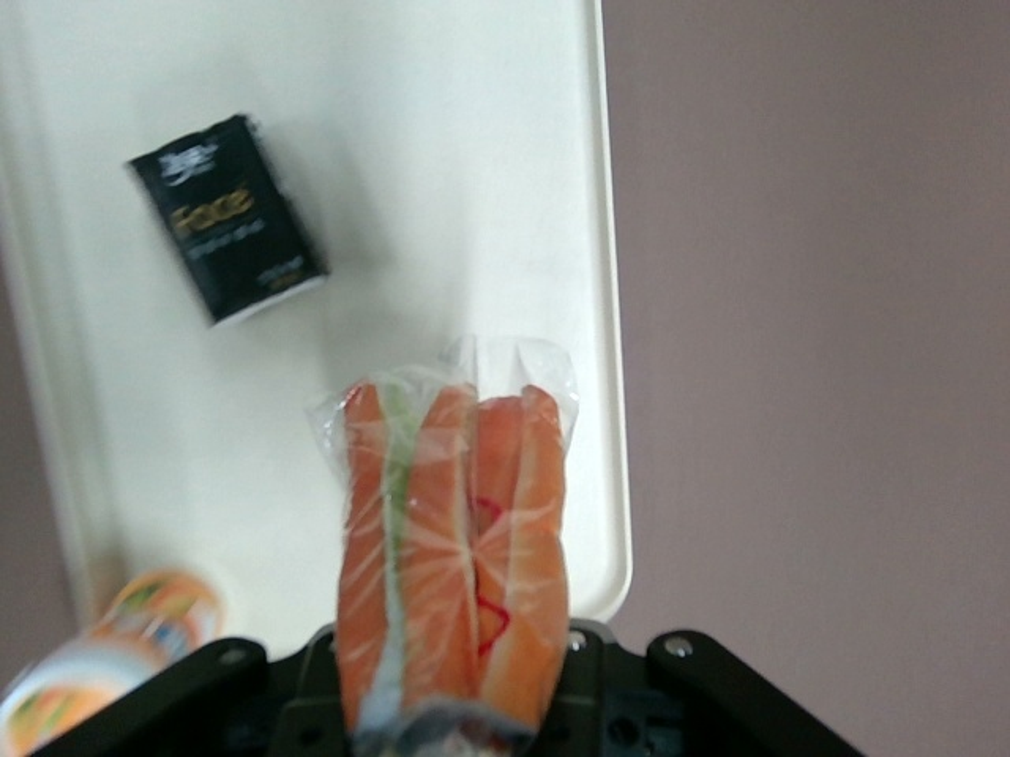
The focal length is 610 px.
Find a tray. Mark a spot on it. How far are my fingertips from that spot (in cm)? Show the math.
Where the fingertips would meet: pixel (473, 588), depth ~ 15.5 cm
Tray: pixel (436, 130), depth ~ 28.4 cm
Forward = object depth - fingertip depth = 28.4 - 15.5 = 12.9 cm
Right of the fingertips ~ -2.6 cm
Down from the fingertips ~ -17.0 cm
Straight-line distance = sqrt(forward**2 + right**2 + down**2) = sqrt(12.9**2 + (-2.6)**2 + (-17.0)**2) = 21.5 cm
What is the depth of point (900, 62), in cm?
31.0
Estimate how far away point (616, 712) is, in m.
0.082
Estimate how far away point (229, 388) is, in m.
0.288
